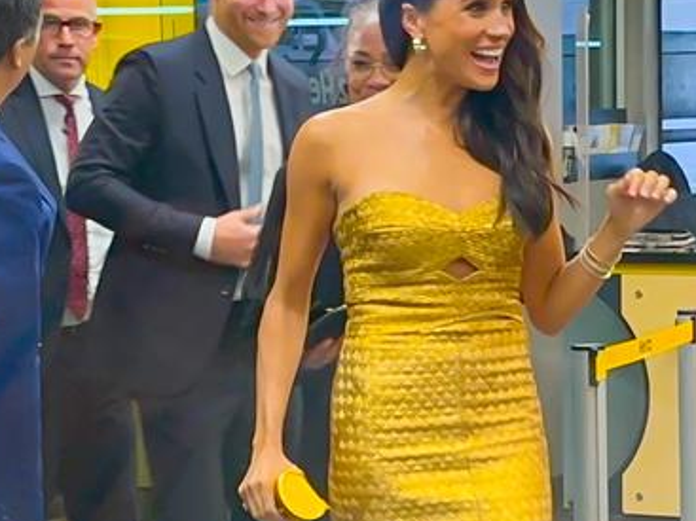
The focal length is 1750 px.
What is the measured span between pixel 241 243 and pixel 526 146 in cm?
79

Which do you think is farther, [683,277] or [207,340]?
[683,277]

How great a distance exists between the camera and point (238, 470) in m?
3.18

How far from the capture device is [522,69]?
2.37m

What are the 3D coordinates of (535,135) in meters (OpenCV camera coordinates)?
(0.25, -0.17, 2.36)

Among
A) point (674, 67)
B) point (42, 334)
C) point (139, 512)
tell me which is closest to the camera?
point (42, 334)

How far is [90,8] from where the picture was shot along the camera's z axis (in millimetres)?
3410

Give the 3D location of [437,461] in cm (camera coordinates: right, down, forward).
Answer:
(12, 26, 227)

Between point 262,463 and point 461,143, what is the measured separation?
0.50m

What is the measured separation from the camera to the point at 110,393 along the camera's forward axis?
326 centimetres

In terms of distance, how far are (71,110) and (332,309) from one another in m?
0.73

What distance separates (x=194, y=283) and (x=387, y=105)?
81 cm

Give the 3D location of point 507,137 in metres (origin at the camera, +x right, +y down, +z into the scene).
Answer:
(0.21, -0.17, 2.33)

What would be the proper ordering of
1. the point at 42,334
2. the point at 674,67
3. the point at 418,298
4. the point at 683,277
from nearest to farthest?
the point at 418,298
the point at 42,334
the point at 683,277
the point at 674,67

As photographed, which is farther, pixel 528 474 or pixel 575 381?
pixel 575 381

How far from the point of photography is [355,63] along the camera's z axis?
119 inches

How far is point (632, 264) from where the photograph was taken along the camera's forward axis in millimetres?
5663

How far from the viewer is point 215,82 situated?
308 cm

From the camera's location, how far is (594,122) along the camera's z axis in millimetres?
8056

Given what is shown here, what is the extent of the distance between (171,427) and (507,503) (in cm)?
105

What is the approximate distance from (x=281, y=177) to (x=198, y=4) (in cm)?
189

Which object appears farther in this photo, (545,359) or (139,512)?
(545,359)

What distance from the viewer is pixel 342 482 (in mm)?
2353
